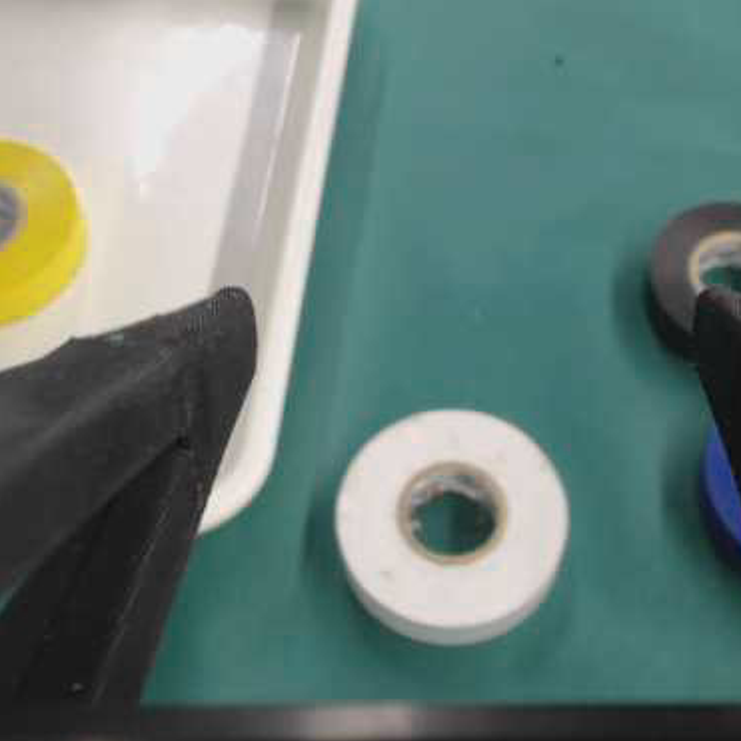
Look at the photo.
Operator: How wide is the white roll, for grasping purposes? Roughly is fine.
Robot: 7 cm.
